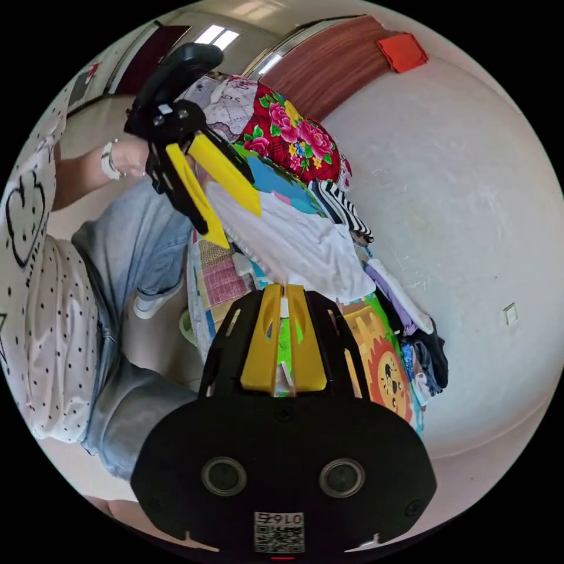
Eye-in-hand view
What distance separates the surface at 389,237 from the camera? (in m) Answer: Depth: 1.082 meters.
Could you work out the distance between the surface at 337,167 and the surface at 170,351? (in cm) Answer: Best guess: 157.4 centimeters.
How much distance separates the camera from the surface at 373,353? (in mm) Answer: Approximately 488 millimeters.
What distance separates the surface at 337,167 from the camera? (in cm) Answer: 101.0 centimeters or so.
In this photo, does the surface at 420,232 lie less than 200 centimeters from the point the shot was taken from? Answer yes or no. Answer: Yes.
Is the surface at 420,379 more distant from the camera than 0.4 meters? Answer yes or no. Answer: Yes.
